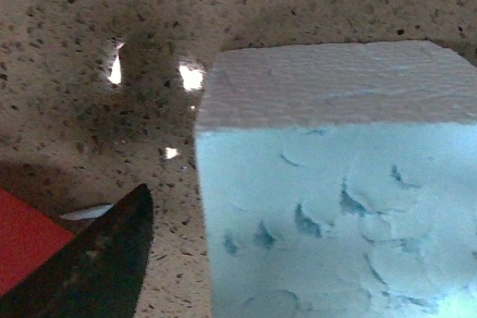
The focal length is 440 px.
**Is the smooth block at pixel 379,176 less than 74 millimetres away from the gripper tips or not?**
Yes

